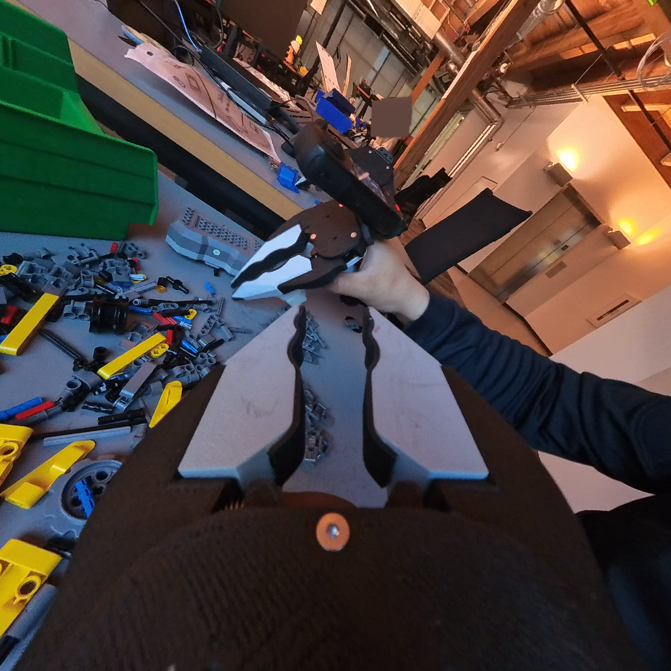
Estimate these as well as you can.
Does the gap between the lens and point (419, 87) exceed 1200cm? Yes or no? No
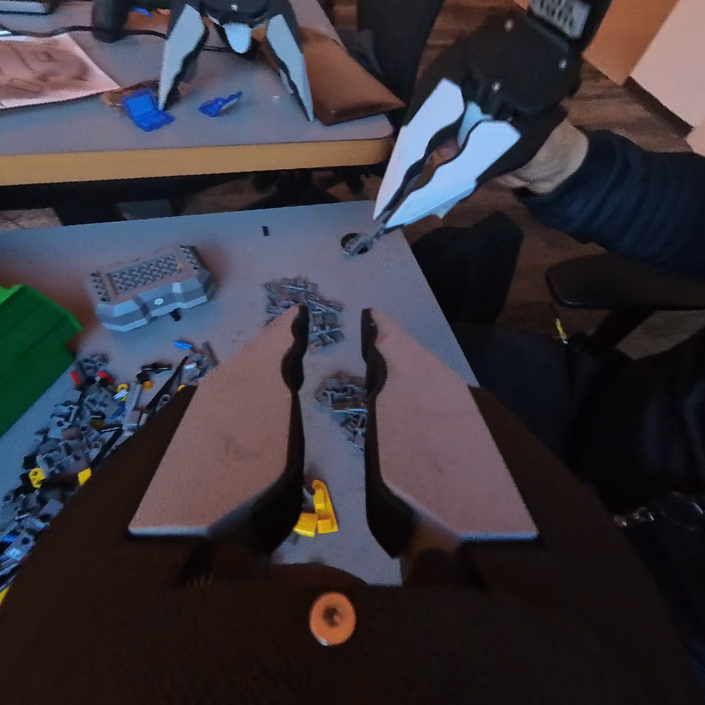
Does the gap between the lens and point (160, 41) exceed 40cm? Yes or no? Yes
